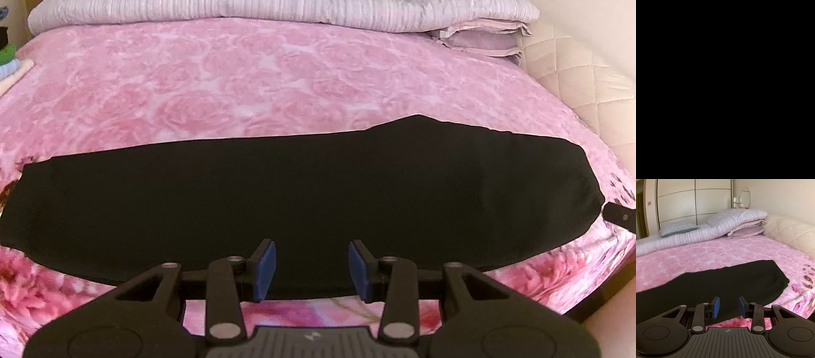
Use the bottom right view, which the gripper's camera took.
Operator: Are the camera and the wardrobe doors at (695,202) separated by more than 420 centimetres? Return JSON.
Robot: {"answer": false}
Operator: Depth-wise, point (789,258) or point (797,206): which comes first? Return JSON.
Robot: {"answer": "point (789,258)"}
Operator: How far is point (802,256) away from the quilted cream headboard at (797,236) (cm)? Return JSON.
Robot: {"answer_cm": 20}
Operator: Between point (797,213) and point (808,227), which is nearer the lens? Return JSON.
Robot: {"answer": "point (808,227)"}
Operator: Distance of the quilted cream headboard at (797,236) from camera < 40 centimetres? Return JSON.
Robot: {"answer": false}
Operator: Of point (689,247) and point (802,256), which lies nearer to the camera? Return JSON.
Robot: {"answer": "point (802,256)"}
